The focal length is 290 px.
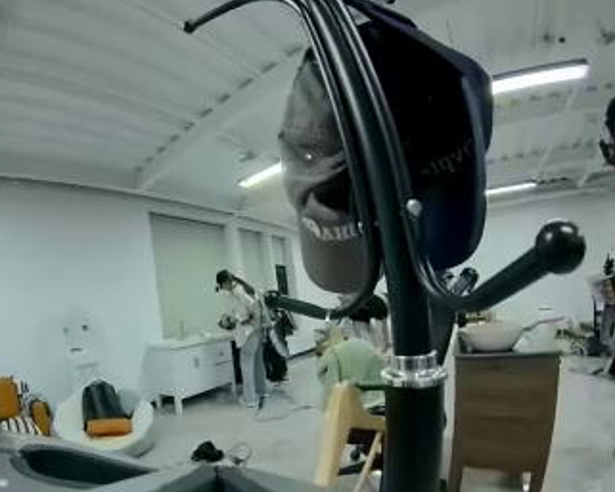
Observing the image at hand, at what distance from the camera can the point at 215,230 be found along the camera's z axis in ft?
14.58

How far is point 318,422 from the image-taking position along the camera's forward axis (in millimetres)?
2309

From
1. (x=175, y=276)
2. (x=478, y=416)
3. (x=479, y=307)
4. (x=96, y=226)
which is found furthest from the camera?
(x=175, y=276)

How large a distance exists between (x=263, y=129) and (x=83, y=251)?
92.99 inches

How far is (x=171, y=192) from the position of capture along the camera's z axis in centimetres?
361.4

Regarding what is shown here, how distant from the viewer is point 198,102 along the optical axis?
2548mm

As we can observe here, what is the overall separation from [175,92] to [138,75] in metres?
0.37

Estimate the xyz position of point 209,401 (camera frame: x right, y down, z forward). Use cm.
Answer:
(-112.5, 187.1, 302.7)

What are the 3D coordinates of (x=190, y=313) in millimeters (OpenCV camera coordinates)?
(-1529, 858, 3554)

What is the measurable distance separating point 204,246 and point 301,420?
2.82m

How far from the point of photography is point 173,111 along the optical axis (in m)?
2.55

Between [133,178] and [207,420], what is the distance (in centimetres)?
298.2

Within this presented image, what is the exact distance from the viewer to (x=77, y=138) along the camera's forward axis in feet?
7.61

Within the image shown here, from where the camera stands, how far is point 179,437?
1.96m

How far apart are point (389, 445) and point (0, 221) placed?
3.43 meters

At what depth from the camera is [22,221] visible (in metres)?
2.06

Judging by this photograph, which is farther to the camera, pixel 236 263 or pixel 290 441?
pixel 236 263

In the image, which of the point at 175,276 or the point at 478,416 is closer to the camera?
the point at 478,416

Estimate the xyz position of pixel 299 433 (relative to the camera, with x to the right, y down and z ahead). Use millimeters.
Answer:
(12, 1514, 2083)

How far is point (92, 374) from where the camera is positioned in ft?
6.70

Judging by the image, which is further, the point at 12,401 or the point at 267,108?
the point at 267,108

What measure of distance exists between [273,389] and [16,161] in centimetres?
400.7

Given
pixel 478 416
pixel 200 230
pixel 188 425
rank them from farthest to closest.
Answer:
pixel 200 230
pixel 188 425
pixel 478 416
